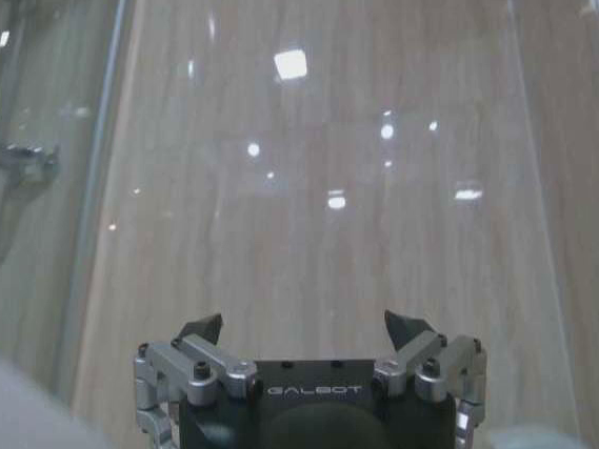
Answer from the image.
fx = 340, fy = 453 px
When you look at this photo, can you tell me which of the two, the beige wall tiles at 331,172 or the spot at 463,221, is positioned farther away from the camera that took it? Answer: I'd go with the beige wall tiles at 331,172.
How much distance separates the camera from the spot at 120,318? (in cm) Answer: Close to 76.1 centimeters.
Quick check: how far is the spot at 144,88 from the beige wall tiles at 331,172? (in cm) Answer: I'd say 58.2 centimeters.
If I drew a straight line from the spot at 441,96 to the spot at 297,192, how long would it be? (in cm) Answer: About 32.8 centimeters apart.
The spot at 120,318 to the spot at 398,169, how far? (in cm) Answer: The distance is about 65.8 centimeters.
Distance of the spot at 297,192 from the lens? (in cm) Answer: The depth is 72.3 centimeters.
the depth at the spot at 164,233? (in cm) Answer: That's 79.0 centimeters.
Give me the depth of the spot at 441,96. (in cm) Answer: It's 68.8 centimeters away.
